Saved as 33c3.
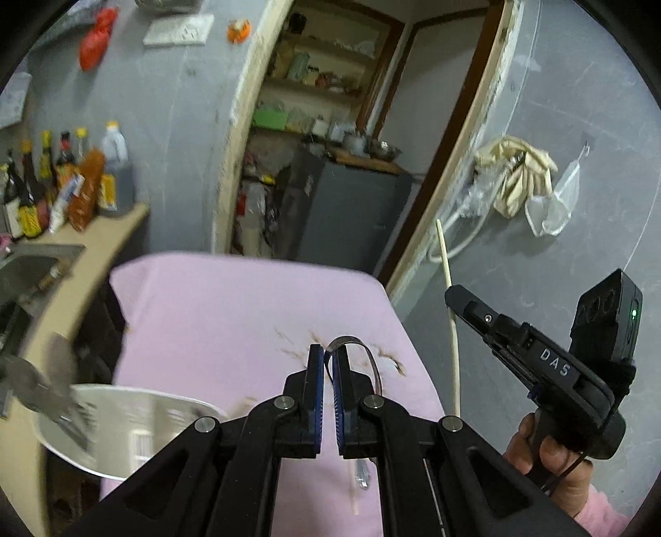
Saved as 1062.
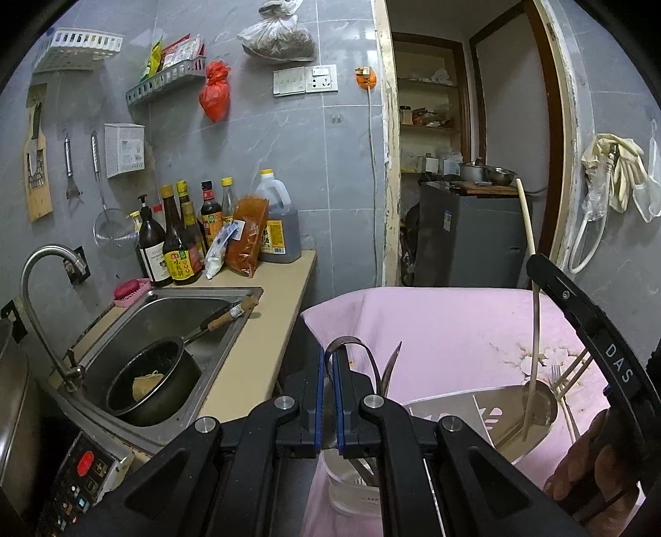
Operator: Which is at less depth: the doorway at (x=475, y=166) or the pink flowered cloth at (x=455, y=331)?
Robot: the pink flowered cloth
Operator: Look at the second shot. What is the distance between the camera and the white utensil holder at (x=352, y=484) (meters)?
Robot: ~0.117 metres
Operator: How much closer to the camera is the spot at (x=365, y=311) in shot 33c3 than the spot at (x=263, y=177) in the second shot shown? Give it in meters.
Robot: 0.098 metres
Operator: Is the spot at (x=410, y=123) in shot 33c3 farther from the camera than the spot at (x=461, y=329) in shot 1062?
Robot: yes
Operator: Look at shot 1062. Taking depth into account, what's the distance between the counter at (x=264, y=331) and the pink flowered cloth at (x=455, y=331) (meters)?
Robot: ~0.334 metres
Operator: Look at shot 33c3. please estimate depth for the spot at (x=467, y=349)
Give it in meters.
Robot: ~0.814 metres
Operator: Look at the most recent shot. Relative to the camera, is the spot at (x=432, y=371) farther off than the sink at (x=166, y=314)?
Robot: no
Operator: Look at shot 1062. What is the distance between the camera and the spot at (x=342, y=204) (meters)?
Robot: ~0.689 metres
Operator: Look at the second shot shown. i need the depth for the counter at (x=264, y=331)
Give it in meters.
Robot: ~0.435 metres
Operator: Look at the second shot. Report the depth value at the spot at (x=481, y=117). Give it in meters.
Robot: ~1.272 metres
